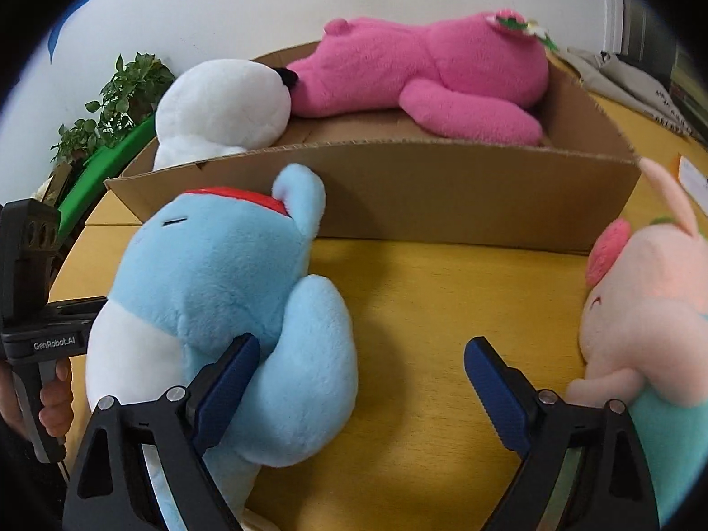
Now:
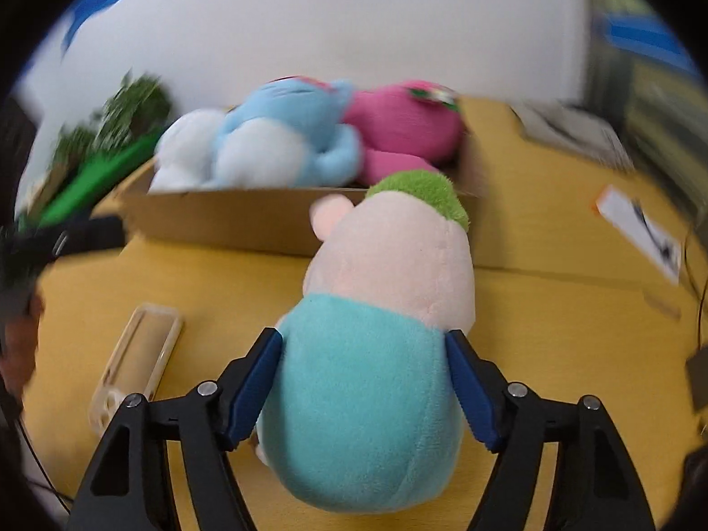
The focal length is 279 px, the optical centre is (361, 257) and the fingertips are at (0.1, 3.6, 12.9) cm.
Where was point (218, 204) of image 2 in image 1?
[253, 171]
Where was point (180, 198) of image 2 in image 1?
[197, 169]
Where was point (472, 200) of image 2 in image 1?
[627, 169]
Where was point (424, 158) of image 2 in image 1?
[514, 106]
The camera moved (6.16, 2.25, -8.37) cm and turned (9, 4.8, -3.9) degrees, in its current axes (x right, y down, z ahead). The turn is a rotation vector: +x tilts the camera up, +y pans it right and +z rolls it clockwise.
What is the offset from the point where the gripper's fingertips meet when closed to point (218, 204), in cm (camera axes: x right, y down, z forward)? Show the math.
Match in image 1: (253, 171)
Lens distortion: too large to triangulate
Depth by eye: about 23.9 cm
Right of the camera: about -13.7 cm
Down from the camera: about -5.1 cm
Offset = (right, down, depth) - fingertips = (-13.7, -5.1, 23.9) - (0.1, 3.6, 12.9) = (-13.8, -8.7, 11.0) cm
If I closed now, would that point be between the fingertips? no
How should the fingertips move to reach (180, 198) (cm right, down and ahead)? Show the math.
Match in image 1: (197, 169)
Lens distortion: too large to triangulate
Depth by eye: about 24.0 cm
Right of the camera: about -18.8 cm
Down from the camera: about -6.1 cm
Offset = (right, down, depth) - fingertips = (-18.8, -6.1, 24.0) - (0.1, 3.6, 12.9) = (-18.9, -9.7, 11.1) cm
If I closed now, would that point be between the fingertips? no
